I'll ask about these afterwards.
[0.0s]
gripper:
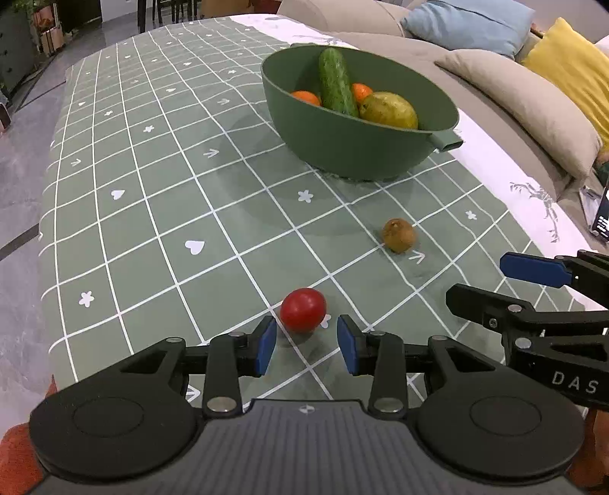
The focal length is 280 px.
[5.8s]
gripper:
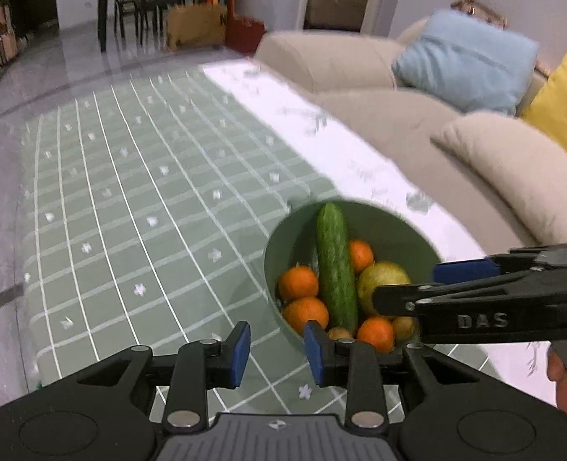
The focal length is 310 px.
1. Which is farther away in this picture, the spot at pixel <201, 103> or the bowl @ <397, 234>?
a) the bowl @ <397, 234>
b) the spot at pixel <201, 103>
b) the spot at pixel <201, 103>
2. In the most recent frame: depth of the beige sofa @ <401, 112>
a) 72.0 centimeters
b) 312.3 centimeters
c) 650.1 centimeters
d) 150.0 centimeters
a) 72.0 centimeters
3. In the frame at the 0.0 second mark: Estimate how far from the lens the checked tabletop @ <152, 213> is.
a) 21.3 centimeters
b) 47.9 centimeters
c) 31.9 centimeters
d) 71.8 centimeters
a) 21.3 centimeters
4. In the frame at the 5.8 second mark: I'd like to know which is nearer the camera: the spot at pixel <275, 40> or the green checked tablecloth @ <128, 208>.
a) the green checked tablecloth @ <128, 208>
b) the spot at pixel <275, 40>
a) the green checked tablecloth @ <128, 208>
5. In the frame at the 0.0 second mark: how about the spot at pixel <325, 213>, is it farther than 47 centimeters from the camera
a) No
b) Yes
a) No
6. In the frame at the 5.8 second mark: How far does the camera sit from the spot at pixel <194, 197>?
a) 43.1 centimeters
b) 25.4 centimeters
a) 43.1 centimeters
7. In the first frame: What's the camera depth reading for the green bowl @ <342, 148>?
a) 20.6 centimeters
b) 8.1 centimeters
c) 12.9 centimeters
a) 20.6 centimeters
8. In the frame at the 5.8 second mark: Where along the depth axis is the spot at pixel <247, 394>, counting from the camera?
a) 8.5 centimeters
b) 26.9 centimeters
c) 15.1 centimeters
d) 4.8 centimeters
b) 26.9 centimeters
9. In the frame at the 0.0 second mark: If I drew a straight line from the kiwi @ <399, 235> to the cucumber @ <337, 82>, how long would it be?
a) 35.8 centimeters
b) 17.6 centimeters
b) 17.6 centimeters
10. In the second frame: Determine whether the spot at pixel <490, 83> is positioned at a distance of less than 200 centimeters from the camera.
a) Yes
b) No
a) Yes
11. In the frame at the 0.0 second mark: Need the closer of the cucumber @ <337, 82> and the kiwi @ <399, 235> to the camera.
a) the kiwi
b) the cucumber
a) the kiwi
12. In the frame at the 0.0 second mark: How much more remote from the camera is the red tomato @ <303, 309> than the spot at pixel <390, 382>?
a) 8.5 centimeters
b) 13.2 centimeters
a) 8.5 centimeters
